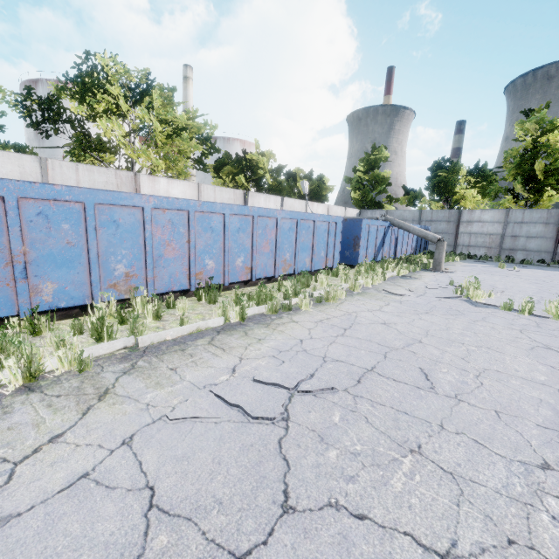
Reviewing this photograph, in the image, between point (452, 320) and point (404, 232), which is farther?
point (404, 232)

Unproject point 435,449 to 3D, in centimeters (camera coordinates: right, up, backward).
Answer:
(134, -146, -240)

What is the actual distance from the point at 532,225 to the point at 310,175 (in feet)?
55.6

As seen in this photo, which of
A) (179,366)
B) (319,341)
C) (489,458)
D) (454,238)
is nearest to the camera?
(489,458)

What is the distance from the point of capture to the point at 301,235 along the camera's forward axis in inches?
376

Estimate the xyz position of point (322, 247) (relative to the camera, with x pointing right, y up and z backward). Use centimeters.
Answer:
(165, 122, -1066)

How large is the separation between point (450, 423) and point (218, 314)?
12.3ft

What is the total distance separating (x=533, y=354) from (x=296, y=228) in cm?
660

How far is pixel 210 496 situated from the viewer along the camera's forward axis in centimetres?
189

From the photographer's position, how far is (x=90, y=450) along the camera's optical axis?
7.30ft

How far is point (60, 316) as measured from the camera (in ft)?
16.2

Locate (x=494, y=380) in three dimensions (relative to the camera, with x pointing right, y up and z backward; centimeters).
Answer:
(276, -130, -359)

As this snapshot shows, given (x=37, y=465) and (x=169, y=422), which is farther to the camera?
(x=169, y=422)

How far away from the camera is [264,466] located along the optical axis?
215 cm

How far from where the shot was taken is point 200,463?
2150 mm

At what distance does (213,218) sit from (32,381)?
15.4ft

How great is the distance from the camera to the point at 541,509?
1909mm

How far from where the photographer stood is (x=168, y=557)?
5.05ft

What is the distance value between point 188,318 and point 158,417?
112 inches

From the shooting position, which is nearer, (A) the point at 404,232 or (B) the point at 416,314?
(B) the point at 416,314

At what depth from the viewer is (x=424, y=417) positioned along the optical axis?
2811 mm

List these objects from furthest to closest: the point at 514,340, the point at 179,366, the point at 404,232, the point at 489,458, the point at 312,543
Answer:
the point at 404,232
the point at 514,340
the point at 179,366
the point at 489,458
the point at 312,543

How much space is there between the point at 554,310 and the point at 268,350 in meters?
6.99
